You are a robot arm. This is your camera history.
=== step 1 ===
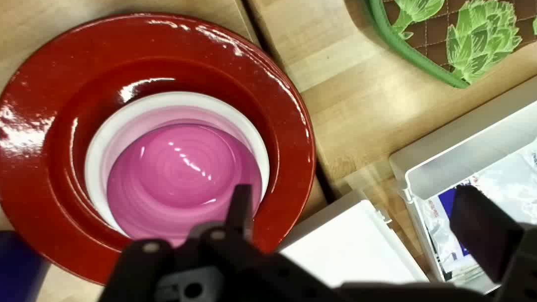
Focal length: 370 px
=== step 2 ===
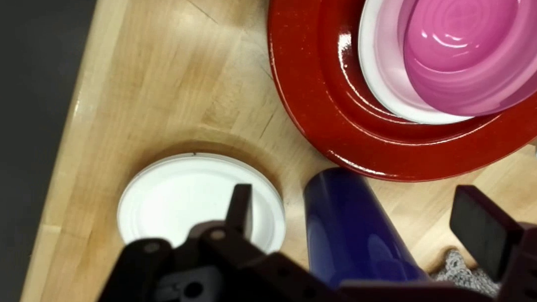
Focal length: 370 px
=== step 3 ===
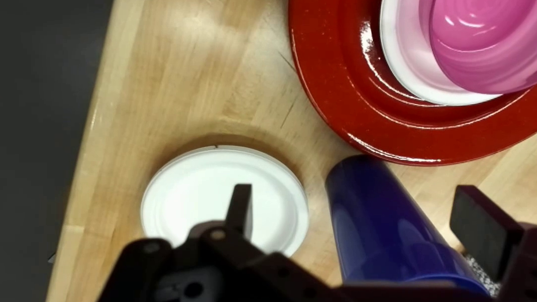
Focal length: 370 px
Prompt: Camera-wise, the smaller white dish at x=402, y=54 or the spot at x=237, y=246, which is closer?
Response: spot at x=237, y=246

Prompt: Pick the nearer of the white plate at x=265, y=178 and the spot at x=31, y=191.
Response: white plate at x=265, y=178

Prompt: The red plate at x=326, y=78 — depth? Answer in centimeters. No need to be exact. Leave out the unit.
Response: 27

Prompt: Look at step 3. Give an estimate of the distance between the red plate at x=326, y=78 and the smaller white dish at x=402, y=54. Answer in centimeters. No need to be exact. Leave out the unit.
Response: 6

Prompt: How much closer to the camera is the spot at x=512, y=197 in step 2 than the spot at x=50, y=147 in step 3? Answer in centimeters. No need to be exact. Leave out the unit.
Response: 98

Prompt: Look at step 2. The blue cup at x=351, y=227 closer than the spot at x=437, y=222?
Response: Yes

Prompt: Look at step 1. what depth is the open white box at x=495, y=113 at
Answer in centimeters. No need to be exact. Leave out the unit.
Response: 35

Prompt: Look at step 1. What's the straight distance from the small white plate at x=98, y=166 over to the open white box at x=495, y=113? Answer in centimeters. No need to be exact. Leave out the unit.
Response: 36

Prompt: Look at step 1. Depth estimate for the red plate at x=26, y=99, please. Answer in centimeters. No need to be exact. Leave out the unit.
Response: 27

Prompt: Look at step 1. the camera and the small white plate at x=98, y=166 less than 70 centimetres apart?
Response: Yes

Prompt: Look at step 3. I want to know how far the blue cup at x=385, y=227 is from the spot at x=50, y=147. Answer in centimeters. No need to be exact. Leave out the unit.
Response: 139

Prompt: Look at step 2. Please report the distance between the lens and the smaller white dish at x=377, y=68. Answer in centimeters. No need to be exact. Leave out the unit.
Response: 27

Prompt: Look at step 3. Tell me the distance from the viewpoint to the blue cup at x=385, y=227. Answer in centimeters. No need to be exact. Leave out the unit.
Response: 24

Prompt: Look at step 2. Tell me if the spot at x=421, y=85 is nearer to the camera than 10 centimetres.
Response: No

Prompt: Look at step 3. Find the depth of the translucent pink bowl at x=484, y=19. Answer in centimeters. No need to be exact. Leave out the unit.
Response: 27

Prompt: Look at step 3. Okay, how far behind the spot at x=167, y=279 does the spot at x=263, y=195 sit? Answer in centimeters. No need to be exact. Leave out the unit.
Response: 24

